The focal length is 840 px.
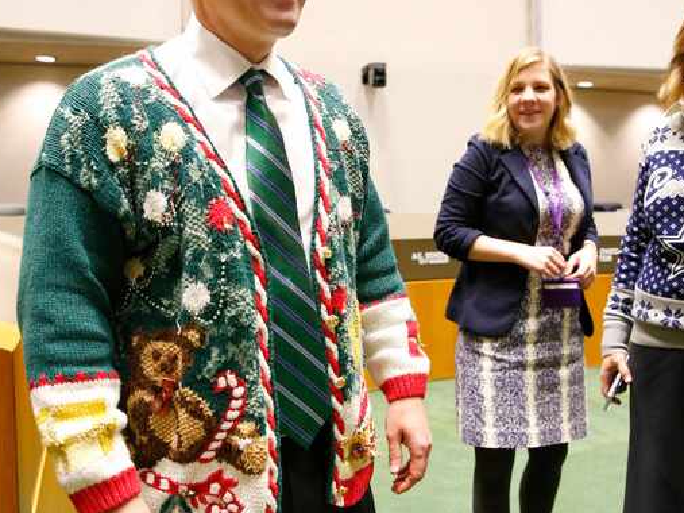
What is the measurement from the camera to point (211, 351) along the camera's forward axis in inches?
38.3

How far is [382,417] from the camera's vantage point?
450cm

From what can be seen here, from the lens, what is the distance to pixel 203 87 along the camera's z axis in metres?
1.04

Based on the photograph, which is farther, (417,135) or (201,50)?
(417,135)

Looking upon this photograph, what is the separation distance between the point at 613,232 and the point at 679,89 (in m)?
4.33

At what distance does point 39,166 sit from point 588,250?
5.37 feet

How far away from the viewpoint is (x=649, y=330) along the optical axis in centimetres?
160

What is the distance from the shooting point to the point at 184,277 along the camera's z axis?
0.97 m

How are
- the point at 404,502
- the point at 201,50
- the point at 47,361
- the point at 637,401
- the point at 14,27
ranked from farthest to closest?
the point at 14,27, the point at 404,502, the point at 637,401, the point at 201,50, the point at 47,361

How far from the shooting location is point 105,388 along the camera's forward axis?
90cm

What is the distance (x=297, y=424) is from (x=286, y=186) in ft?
0.96

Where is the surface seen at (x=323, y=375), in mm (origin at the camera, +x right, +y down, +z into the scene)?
(-23, 149, 1047)

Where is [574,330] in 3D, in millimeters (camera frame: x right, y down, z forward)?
(636, 202, 2262)

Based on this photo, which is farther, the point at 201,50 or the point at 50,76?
the point at 50,76

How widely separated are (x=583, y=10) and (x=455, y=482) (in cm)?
509

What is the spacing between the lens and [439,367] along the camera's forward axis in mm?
5604

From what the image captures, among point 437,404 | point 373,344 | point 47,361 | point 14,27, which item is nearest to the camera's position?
point 47,361

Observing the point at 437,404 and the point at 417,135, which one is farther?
the point at 417,135

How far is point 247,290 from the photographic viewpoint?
3.23 ft

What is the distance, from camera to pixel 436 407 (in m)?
4.92

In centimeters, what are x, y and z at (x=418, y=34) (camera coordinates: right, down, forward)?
(63, -183, 683)

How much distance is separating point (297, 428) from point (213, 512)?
0.45 feet

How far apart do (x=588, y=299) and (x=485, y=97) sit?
2.09 m
